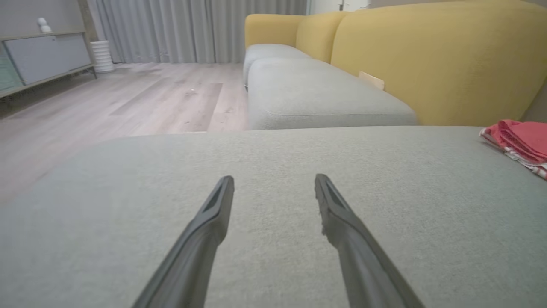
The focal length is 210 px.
[request] Please determine whether the low grey cabinet at <46, 55> is closer to the camera than the white ribbed pot at <102, 55>. Return a boolean.
[reply] True
[request] Pixel <446, 219> nearer to the lens than the pale wood floor at <128, 99>? Return a boolean.
[reply] True
[request] What's the z-distance of pixel <322, 254> from the camera in cm? Digits only.
[reply] 19.7
[request] If I'm looking through this camera, how far away is pixel <501, 234> in cm? Digits only.
[reply] 21.6
[request] Check whether the distance from the camera to pixel <209, 101> exceeds 400 cm. Return a boolean.
[reply] False
[request] Give me the range from the camera to pixel <152, 200>. Report lengths in cm. Digits only.
[reply] 25.0
